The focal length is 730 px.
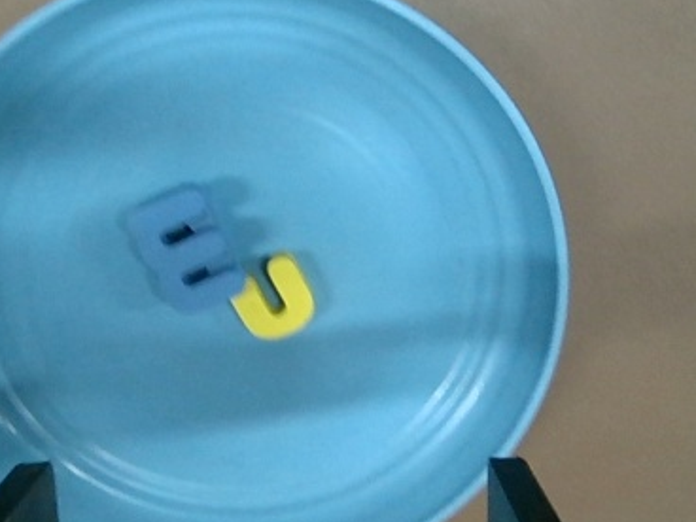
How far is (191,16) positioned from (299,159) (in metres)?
0.053

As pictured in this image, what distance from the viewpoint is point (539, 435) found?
0.268 metres

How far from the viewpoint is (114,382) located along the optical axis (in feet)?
0.786

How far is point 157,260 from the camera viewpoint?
0.215 metres

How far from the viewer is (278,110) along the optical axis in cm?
21.8

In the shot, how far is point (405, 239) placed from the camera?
9.21 inches

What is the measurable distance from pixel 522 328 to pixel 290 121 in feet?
0.318

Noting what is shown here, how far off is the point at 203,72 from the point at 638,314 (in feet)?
0.545

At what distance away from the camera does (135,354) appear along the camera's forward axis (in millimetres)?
238

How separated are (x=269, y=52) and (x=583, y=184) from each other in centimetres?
11.0

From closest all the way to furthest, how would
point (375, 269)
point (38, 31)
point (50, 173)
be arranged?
point (38, 31), point (50, 173), point (375, 269)

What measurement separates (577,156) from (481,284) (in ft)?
0.170

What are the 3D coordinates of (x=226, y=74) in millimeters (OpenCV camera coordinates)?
(-36, -55, 212)

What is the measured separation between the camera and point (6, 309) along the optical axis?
22.6 cm

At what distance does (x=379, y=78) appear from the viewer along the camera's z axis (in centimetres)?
21.3

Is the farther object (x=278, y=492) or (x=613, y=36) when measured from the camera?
(x=278, y=492)

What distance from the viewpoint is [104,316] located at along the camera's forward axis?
9.18 inches

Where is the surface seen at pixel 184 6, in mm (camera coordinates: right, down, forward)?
(-46, -71, 199)

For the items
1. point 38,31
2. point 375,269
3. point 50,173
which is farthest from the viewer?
point 375,269

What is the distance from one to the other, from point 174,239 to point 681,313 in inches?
6.81

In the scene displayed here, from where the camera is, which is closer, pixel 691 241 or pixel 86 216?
pixel 86 216

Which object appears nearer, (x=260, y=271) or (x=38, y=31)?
(x=38, y=31)

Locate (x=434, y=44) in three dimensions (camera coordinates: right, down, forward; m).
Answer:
(0.024, -0.060, 0.198)
